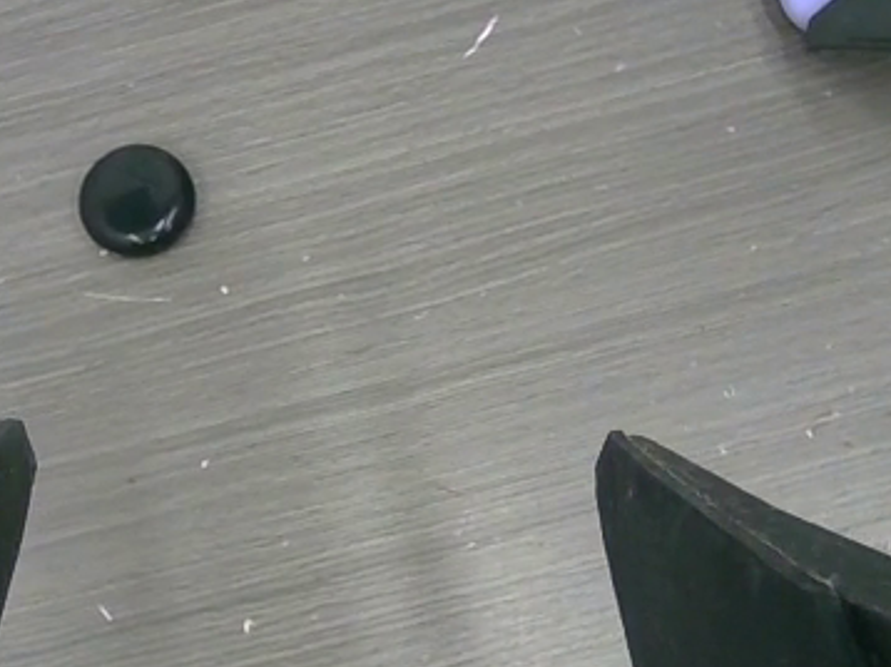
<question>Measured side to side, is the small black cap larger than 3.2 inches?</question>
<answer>no</answer>
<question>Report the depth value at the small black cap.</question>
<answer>15.8 inches, roughly.</answer>
